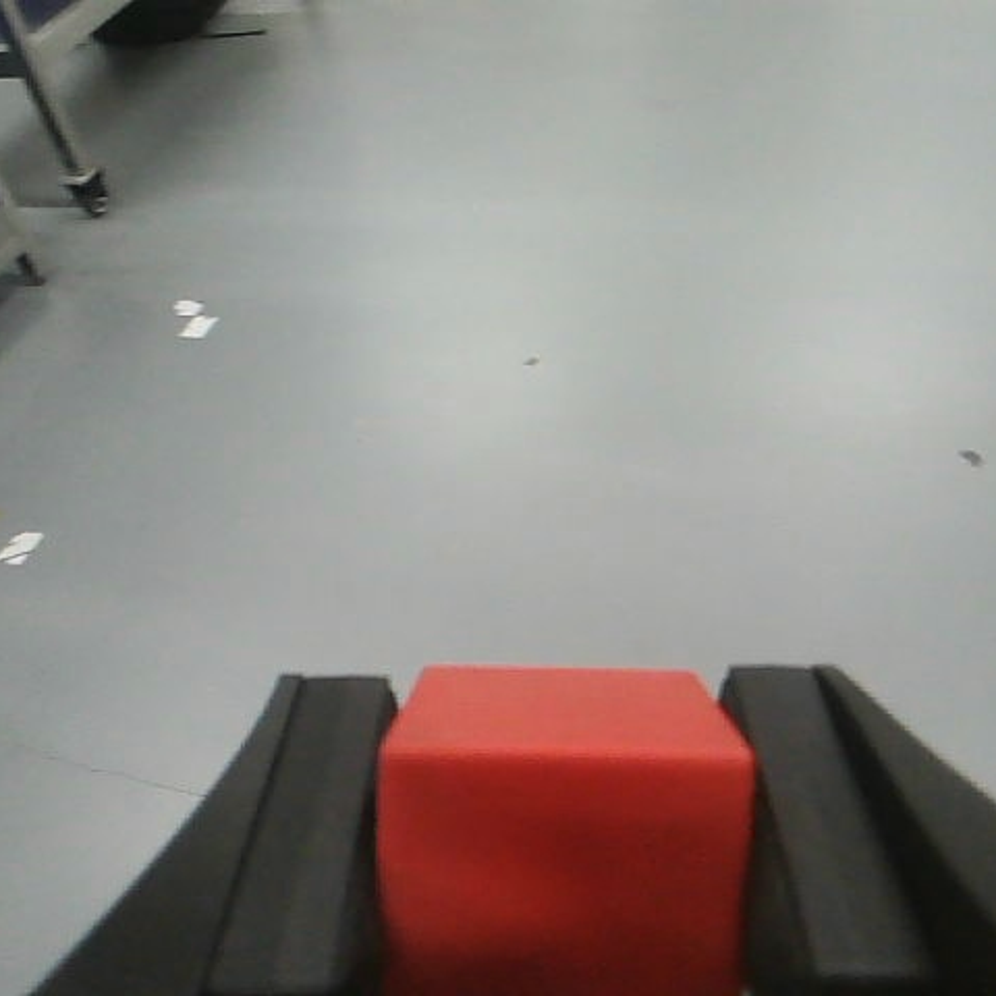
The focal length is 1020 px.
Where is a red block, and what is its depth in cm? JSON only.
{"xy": [563, 831], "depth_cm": 9.6}
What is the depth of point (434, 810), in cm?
8.8
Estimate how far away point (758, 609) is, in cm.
131.9
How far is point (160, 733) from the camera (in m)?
1.270
